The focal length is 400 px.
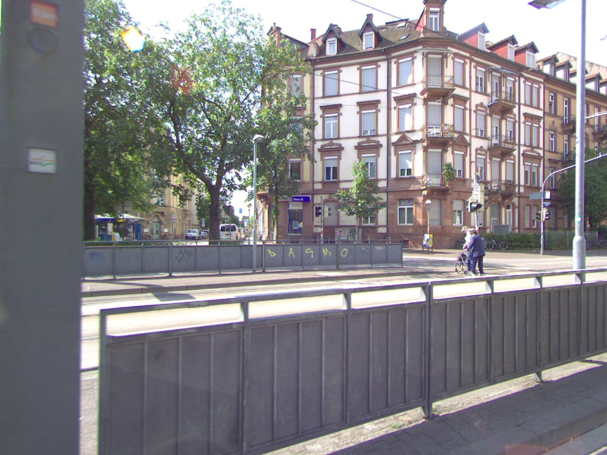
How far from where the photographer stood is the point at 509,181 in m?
35.5

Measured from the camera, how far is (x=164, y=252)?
11366mm

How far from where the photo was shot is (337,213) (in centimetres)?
3448

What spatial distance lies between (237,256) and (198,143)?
11.2 m

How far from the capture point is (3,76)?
5.37 feet

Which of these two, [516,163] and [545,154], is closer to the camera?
[516,163]

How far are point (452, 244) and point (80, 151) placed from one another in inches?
1252

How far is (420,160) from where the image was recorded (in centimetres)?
3105

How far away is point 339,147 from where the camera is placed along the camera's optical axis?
34359 millimetres

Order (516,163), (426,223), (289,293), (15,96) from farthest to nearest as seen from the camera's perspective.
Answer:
(516,163) → (426,223) → (289,293) → (15,96)

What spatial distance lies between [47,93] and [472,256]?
13.8 meters

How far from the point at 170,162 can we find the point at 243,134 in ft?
12.3

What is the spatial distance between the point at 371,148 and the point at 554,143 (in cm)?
2037

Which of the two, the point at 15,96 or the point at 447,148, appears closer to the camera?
the point at 15,96

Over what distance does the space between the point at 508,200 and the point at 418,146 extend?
11420 mm

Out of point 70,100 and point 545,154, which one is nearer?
point 70,100

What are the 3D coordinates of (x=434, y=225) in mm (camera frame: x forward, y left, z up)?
(31136, -10341, 148)

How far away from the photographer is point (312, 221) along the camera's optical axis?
1391 inches

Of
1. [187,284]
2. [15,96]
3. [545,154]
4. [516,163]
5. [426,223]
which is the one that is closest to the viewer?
[15,96]

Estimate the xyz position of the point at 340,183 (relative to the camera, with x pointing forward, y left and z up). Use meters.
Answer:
(34.38, -3.23, 3.61)

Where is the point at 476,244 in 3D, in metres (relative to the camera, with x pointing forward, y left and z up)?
(13.48, -5.92, -0.57)

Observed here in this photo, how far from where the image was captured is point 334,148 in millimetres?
34651

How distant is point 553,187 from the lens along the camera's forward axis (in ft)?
128
